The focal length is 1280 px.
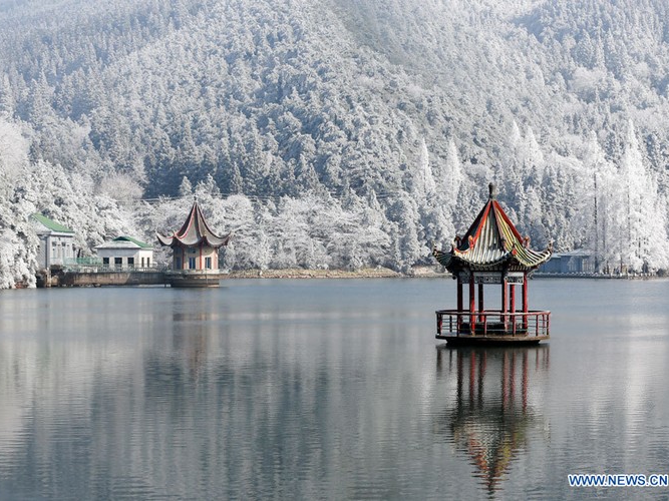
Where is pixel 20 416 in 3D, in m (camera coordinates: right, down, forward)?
(-9.54, 5.05, 38.95)

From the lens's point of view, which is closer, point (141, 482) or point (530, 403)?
point (141, 482)

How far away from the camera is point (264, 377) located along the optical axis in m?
49.2

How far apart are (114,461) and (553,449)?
1143 centimetres

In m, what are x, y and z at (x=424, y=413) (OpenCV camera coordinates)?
(2.80, 5.05, 39.64)

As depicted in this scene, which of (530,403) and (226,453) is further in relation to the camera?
(530,403)

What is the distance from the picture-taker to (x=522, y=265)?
5874 cm

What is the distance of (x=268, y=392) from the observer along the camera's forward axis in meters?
44.6

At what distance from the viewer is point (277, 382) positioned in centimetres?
4748

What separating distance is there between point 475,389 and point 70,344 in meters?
26.5

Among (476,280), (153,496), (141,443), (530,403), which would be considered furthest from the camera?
(476,280)

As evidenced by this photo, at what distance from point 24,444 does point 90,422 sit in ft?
11.9

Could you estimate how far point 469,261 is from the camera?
58.8 metres

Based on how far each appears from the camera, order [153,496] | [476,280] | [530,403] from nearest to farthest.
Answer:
1. [153,496]
2. [530,403]
3. [476,280]

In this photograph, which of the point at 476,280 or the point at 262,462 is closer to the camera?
the point at 262,462

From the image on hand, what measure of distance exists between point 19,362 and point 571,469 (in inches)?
1186

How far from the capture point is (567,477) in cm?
3069

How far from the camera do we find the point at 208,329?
76408 millimetres

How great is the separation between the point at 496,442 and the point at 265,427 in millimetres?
6790

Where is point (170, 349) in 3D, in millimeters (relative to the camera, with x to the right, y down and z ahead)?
(-7946, 4773, 61879)

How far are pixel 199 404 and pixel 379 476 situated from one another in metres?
12.0

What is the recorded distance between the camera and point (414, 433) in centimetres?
3602

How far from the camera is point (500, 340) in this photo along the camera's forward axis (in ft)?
192
